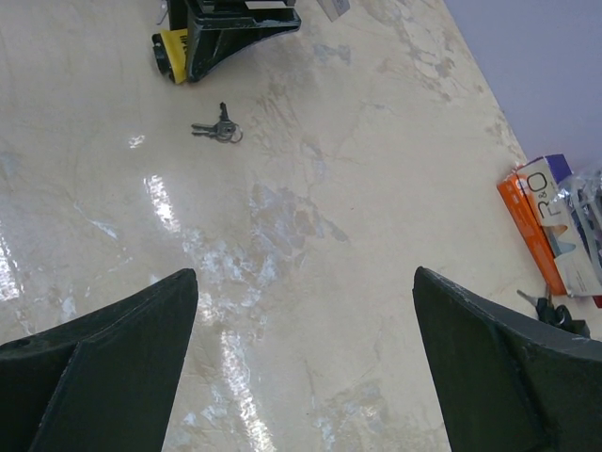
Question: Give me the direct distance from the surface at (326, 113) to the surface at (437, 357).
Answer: approx. 37.2 cm

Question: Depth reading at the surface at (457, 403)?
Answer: approx. 10.5 cm

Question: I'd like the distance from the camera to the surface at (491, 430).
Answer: approx. 8.6 cm

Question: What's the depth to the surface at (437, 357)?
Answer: approx. 12.1 cm

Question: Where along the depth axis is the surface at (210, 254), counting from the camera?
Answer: approx. 34.8 cm

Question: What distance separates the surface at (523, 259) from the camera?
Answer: approx. 51.2 cm

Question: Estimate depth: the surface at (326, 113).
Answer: approx. 44.5 cm

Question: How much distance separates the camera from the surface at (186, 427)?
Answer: approx. 30.4 cm

